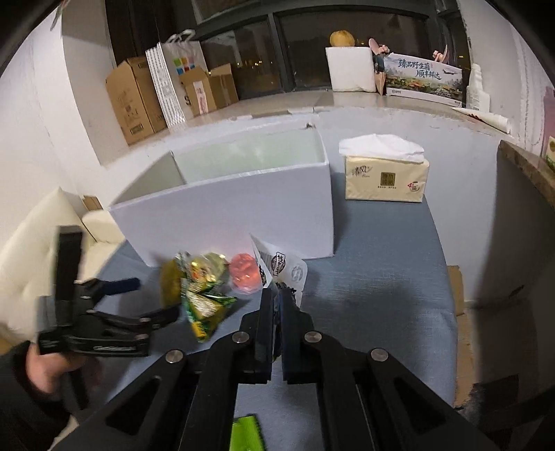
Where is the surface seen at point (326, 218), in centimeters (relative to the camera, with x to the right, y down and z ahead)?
(5.3, -2.1, 21.0)

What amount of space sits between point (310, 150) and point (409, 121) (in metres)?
0.227

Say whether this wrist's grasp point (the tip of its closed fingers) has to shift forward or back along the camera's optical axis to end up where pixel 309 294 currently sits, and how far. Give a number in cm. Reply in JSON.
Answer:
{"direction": "forward", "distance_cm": 8.9}

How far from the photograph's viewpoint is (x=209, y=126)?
1.519ft

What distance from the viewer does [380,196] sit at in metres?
0.301

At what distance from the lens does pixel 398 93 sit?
18.87 inches

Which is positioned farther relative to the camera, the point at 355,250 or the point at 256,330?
the point at 355,250

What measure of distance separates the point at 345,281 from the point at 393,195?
174 mm

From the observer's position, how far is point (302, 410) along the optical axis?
13.3cm

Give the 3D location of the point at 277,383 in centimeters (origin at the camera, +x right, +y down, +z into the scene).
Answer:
(0.3, 12.5, 15.6)

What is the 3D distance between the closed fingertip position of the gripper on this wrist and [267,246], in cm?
11.7

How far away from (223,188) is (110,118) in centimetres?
99.0

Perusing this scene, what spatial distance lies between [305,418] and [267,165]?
0.381m

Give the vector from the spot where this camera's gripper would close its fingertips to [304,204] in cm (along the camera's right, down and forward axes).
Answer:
(2.8, -7.0, 7.2)

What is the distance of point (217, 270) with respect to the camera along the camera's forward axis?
0.246 meters

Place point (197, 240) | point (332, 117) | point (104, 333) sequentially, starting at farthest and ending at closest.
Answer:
point (332, 117) → point (197, 240) → point (104, 333)

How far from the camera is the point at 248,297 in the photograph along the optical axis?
231 mm

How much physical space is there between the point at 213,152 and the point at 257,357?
37.9 cm

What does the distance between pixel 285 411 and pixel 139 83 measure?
1038mm

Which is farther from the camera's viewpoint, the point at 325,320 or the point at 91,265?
the point at 91,265

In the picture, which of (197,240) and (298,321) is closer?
(298,321)

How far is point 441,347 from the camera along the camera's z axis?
13.7 cm

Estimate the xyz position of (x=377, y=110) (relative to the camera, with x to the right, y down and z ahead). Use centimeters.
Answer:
(20.7, -25.8, 33.3)

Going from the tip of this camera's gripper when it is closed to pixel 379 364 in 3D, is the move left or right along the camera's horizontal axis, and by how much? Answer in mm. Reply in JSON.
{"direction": "right", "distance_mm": 36}

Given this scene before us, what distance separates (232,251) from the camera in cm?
25.4

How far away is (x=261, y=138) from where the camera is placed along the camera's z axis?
0.347 m

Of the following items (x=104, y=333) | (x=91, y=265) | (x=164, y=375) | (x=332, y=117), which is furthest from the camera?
(x=91, y=265)
